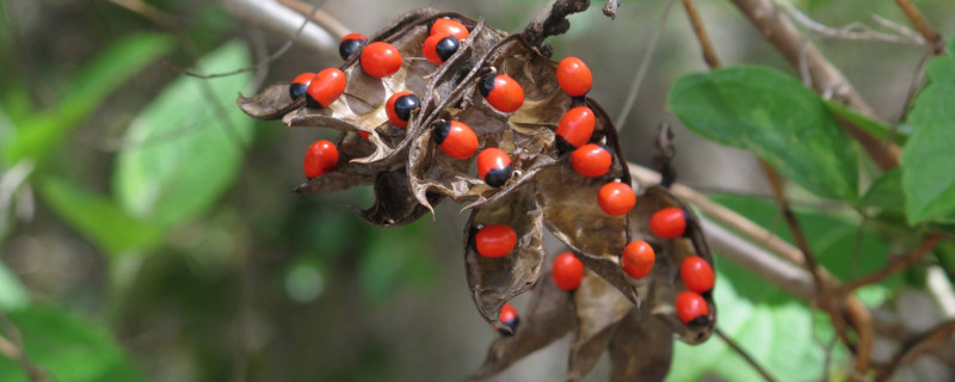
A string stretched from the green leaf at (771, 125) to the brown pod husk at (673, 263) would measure 3.7 centimeters.
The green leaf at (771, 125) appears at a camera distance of 17.5 centimeters.
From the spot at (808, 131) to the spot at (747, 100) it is 1.3 centimeters.
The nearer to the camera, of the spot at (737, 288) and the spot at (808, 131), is the spot at (808, 131).
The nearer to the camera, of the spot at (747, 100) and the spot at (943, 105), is the spot at (943, 105).
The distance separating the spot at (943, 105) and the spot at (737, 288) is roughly 8.4 centimeters.
